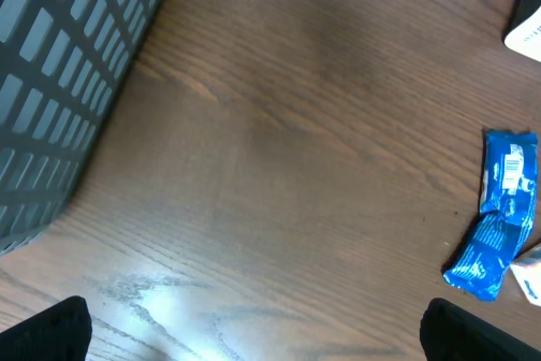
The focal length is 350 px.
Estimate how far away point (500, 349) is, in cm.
6.5
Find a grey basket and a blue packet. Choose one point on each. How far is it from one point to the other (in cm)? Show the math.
Grey basket: pixel (18, 62), depth ~ 17.6 cm
Blue packet: pixel (502, 230), depth ~ 37.0 cm
Difference in the image plane ~ 40.2 cm
Depth difference = 37.0 - 17.6 = 19.4 cm
Total distance = sqrt(difference in the image plane**2 + depth difference**2) = sqrt(40.2**2 + 19.4**2) = 44.6 cm
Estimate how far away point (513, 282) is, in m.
0.394
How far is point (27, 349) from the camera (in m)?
0.075
